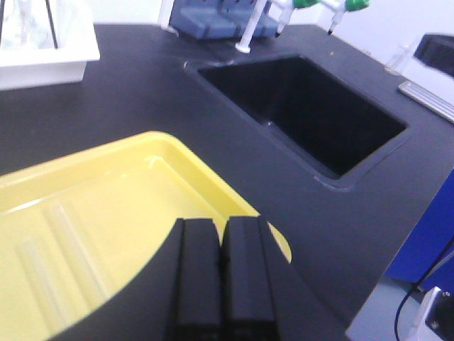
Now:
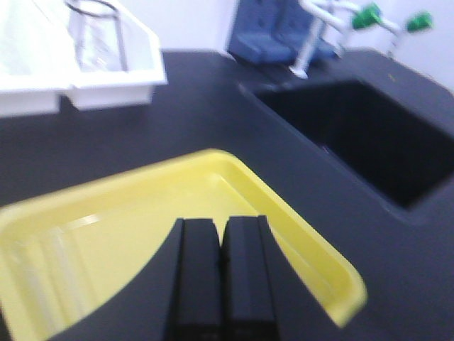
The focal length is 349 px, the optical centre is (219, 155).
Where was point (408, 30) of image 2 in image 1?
[348, 7]
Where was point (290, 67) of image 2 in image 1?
[236, 44]
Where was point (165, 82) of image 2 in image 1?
[99, 58]
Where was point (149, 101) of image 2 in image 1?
[83, 80]
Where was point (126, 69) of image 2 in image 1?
[56, 45]
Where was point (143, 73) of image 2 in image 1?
[74, 50]
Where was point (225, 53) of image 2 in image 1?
[166, 27]
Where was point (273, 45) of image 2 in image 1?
[218, 21]
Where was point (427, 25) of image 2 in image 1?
[362, 4]
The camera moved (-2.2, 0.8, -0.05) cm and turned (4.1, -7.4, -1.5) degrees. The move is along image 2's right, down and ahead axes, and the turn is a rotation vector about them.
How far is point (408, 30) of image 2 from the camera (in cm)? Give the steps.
Same point in image 1: (348, 7)
Lens distortion: small
With the camera's turn undone = (348, 7) rotated by (-4.1, 7.4, 1.5) degrees = (401, 32)
Disparity in x = 401 - 408 = -7 px, too small to triangulate
Depth by eye ~ 84.9 cm
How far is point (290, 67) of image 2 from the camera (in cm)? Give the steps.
Same point in image 1: (236, 44)
Lens distortion: small
With the camera's turn undone = (236, 44) rotated by (-4.1, 7.4, 1.5) degrees = (284, 71)
Disparity in x = 284 - 290 = -6 px, too small to triangulate
Depth by eye ~ 99.2 cm
